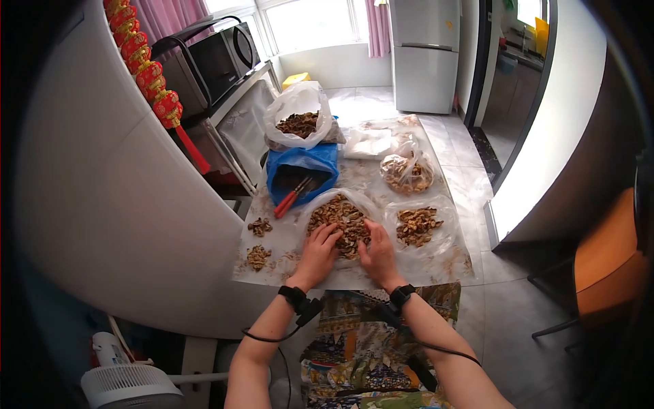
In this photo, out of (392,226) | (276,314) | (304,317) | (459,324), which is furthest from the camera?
(459,324)

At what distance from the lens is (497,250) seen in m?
0.911

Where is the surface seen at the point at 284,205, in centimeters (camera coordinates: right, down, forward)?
(-13.3, 0.7, 56.7)

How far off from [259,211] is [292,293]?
32.9 cm

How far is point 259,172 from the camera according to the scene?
2.743 feet

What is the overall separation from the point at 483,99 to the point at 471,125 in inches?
11.08

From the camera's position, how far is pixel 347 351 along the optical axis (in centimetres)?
43.0

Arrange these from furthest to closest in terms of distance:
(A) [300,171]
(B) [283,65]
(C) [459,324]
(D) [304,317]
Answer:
(B) [283,65] > (C) [459,324] > (A) [300,171] > (D) [304,317]

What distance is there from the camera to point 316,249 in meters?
0.428

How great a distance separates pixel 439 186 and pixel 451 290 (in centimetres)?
30.1

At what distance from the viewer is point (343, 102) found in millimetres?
1916

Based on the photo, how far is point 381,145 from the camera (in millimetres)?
635

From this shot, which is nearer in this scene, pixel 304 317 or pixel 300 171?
pixel 304 317

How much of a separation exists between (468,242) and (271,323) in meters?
1.083

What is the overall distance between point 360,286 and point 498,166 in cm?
150.2

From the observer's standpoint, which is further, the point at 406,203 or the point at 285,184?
the point at 285,184

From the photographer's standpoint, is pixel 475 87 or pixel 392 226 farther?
pixel 475 87

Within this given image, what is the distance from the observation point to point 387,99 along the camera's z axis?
188.8 centimetres

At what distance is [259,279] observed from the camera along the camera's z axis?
48.9cm

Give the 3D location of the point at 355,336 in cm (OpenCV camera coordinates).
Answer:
(5.8, 33.9, 45.2)

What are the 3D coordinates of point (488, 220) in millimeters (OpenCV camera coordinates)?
(910, 98, 973)

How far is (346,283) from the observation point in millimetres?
457

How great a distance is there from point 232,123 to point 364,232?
61.8cm
